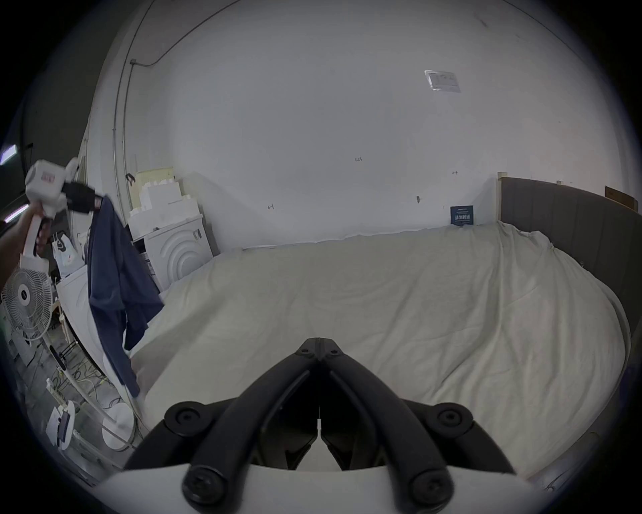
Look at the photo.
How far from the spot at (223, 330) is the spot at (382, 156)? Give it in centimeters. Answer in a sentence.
The direct distance between the spot at (382, 156) and the spot at (223, 330) works out to 116.1 centimeters.
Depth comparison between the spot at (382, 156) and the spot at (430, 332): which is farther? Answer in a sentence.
Of the spot at (382, 156) and the spot at (430, 332), the more remote from the camera is the spot at (382, 156).
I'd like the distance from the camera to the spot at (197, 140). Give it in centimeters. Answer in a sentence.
The spot at (197, 140) appears at a camera distance of 118.3 centimeters.
